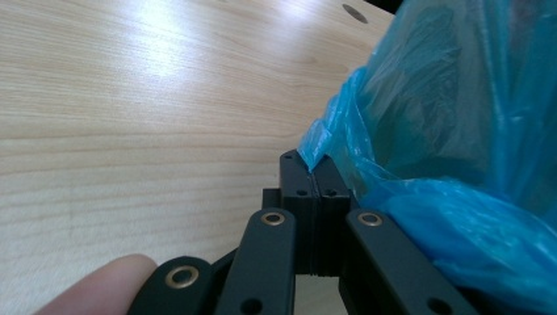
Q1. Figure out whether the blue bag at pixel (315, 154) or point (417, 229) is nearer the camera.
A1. point (417, 229)

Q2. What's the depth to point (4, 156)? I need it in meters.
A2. 0.100 m

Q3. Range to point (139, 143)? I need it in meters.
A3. 0.128 m

